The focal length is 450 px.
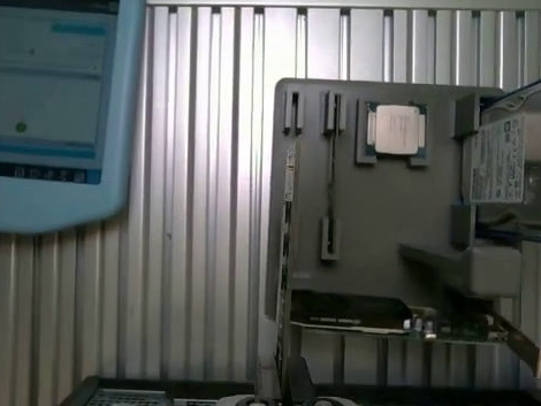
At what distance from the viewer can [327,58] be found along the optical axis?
0.42 m

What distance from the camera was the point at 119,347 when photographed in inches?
16.05

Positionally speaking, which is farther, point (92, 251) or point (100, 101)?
point (92, 251)

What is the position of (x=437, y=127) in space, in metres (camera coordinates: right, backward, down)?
(0.150, -0.413, -0.068)

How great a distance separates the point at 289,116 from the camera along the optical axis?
1.271ft

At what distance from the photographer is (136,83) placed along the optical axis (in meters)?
0.39

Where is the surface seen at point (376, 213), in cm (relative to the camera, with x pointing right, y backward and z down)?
(9.5, -41.1, 0.9)

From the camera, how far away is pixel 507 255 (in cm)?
27.5

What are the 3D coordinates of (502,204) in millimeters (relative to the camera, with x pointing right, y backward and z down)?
(169, -340, 1)

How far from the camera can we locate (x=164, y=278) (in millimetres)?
412

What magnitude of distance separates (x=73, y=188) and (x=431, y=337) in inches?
12.00

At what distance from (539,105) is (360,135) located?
5.42 inches

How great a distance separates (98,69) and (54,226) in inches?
5.46

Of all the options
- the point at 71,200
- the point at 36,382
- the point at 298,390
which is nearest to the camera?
the point at 298,390

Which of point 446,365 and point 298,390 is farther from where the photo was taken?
point 446,365

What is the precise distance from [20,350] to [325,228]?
30.0 centimetres

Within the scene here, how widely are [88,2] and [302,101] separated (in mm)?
205

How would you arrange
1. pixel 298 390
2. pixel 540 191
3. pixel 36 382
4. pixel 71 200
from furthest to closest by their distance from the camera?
pixel 36 382 → pixel 71 200 → pixel 540 191 → pixel 298 390

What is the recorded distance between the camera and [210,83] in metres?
0.42

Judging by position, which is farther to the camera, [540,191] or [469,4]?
[469,4]

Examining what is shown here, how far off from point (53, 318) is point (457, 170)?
1.283 feet

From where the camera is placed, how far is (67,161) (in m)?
0.38

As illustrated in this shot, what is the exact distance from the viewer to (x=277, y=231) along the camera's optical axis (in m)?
0.41
